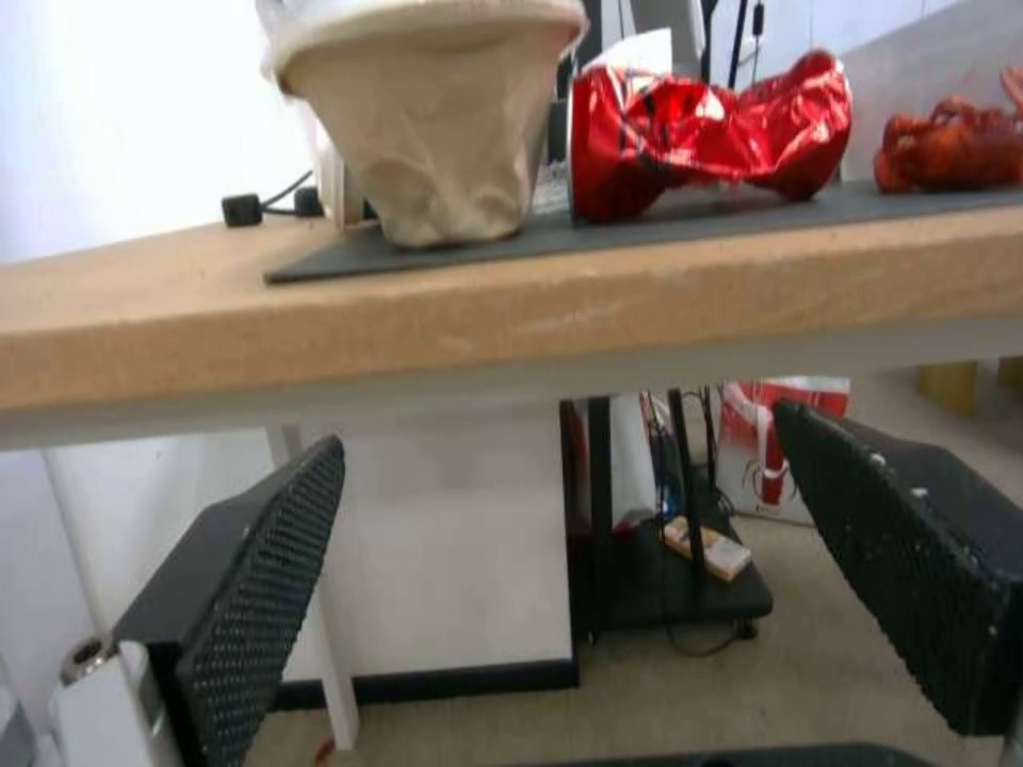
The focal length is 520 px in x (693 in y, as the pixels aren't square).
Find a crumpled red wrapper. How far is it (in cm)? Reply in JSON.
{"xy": [703, 134], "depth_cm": 22.9}
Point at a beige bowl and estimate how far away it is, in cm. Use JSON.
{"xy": [426, 118], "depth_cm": 18.6}
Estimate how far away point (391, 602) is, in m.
0.974
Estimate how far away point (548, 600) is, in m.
0.977
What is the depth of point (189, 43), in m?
0.742
